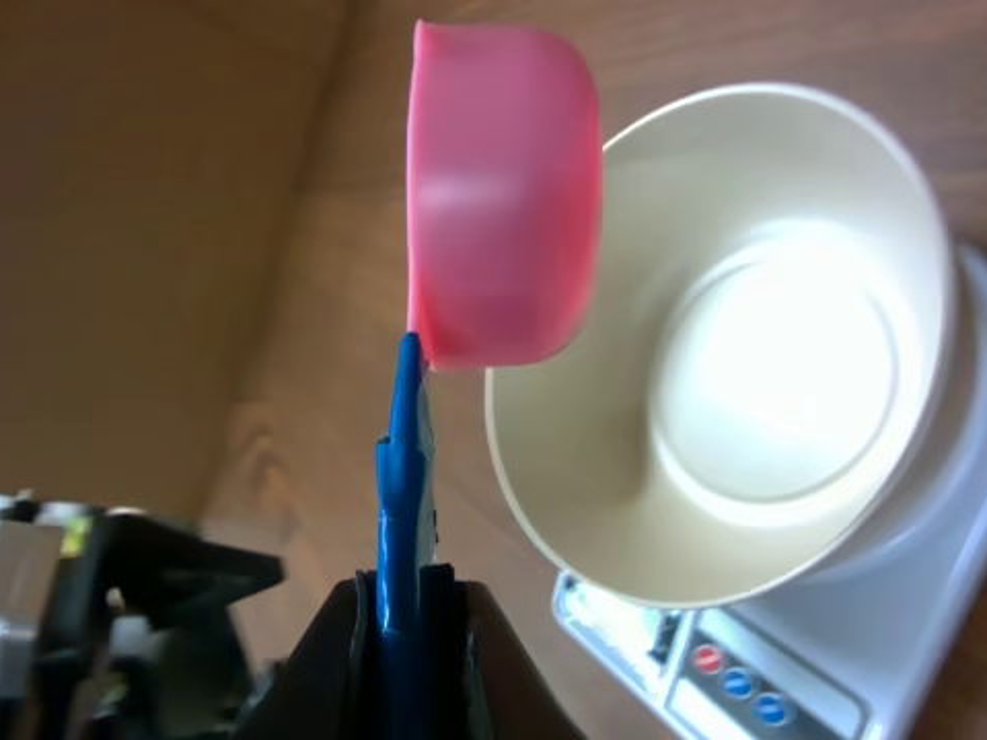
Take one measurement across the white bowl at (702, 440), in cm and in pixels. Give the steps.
True span ≈ 15.6 cm
Edges: (608, 586), (858, 109)
Span in the image = √((858 − 608)² + (586 − 109)²) = 539 px
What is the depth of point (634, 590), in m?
0.209
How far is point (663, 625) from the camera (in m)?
0.285
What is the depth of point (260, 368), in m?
0.888
